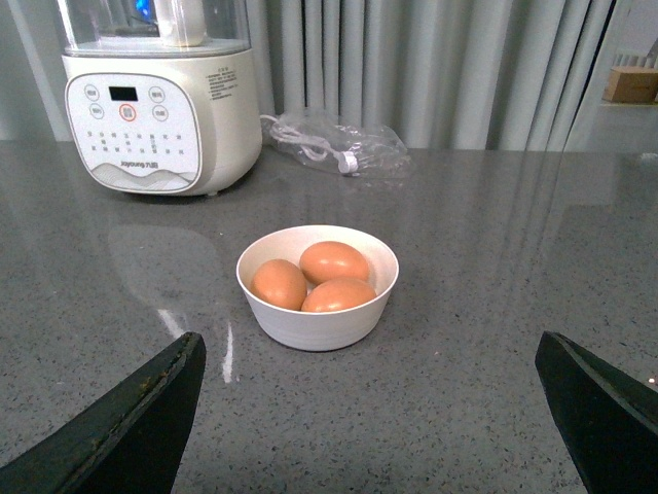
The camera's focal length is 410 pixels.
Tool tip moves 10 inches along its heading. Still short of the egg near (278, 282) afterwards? No.
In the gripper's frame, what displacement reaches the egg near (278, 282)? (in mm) Left 45 millimeters; down 96 millimeters; forward 167 millimeters.
